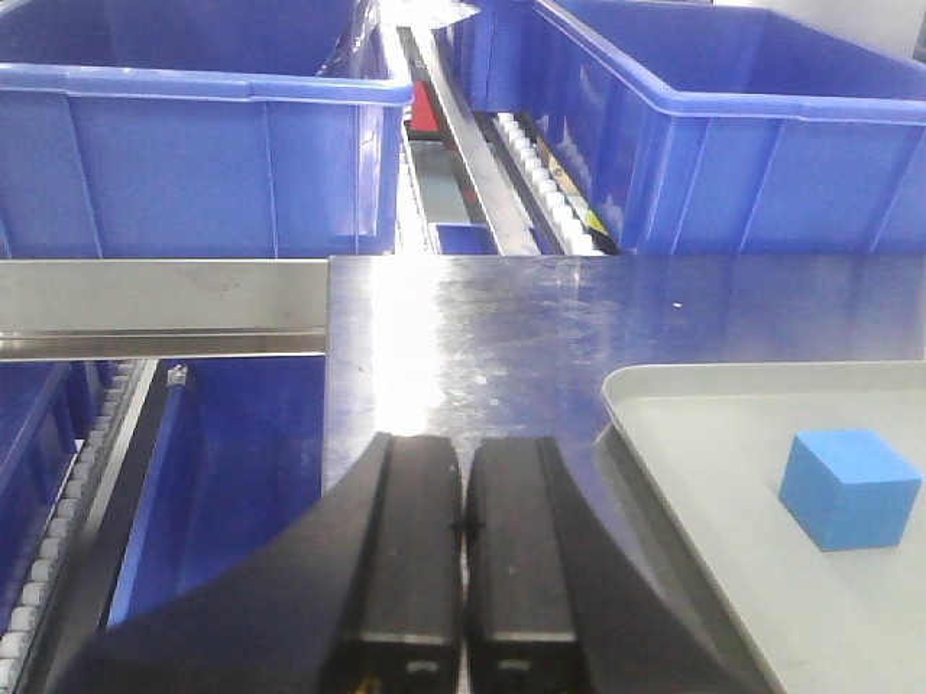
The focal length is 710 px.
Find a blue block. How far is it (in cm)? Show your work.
Position in the image: (850, 490)
Endpoints: (850, 430), (850, 550)
Apparent size = 550 - 430 = 120 px
Real size ≈ 5.1 cm
Depth = focal length × real size / apparent size = 710 × 5.1 / 120 = 30.2 cm
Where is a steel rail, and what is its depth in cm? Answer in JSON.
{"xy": [161, 304], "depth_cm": 60.5}
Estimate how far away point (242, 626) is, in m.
0.065
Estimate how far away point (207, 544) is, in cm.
102.7
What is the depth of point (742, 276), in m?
0.597
